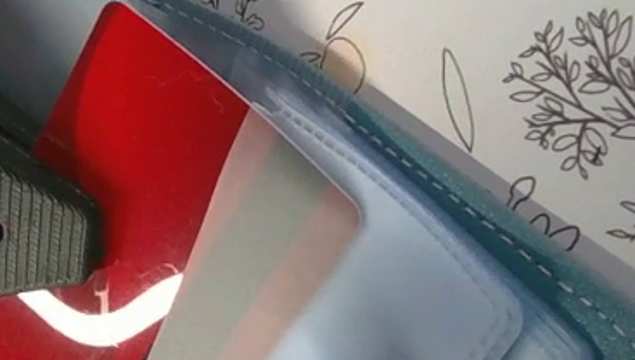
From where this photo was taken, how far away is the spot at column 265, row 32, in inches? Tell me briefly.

Maybe 5.0 inches.

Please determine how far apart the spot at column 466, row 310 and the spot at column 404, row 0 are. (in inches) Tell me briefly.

Somewhere around 1.7 inches.

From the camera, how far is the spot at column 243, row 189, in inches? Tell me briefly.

Roughly 4.4 inches from the viewpoint.

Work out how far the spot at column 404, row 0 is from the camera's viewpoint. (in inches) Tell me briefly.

Approximately 4.1 inches.

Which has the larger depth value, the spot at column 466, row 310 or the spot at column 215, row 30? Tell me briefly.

It's the spot at column 215, row 30.

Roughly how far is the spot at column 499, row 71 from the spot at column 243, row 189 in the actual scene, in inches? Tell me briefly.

I'd say 1.6 inches.

